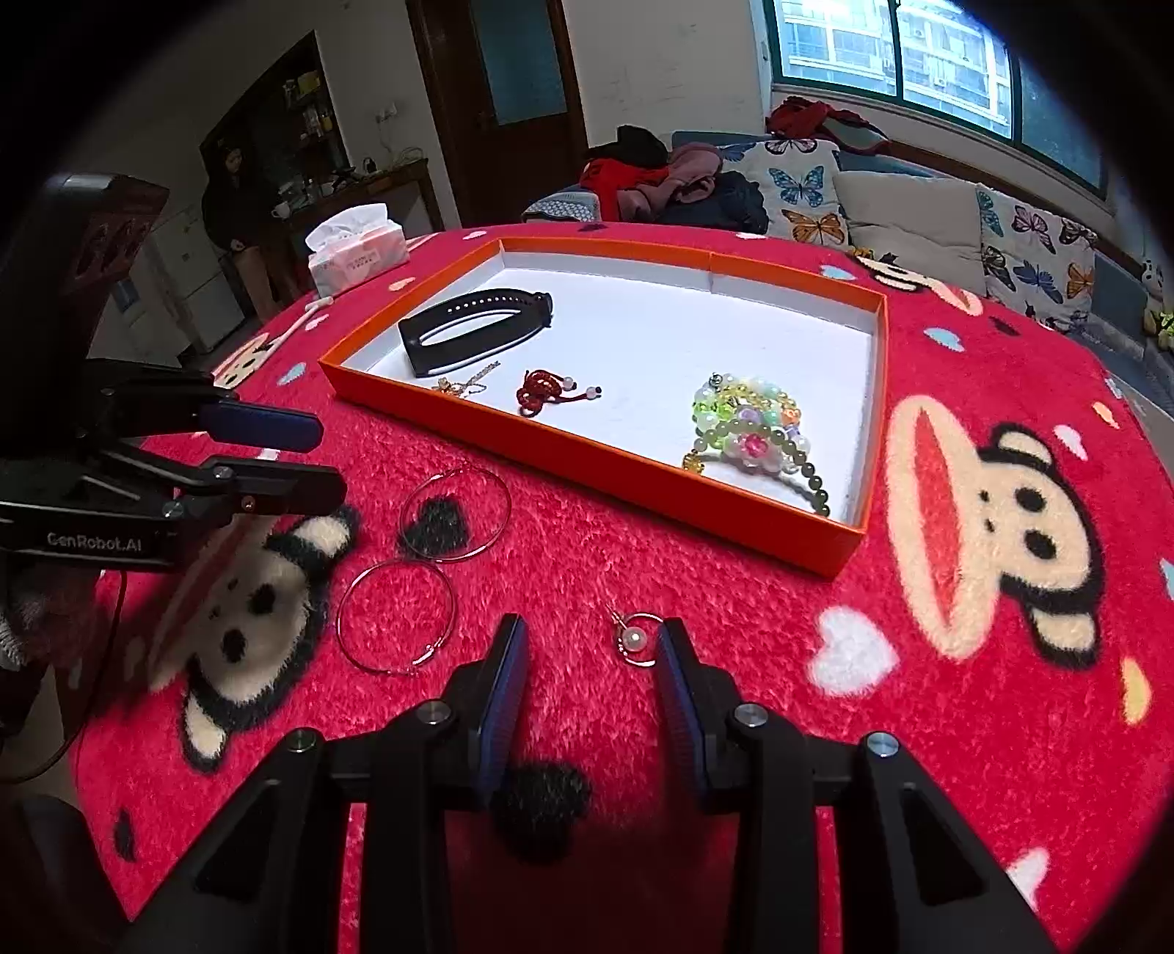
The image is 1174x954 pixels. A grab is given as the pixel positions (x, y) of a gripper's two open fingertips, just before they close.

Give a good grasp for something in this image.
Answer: [[536, 362], [543, 430]]

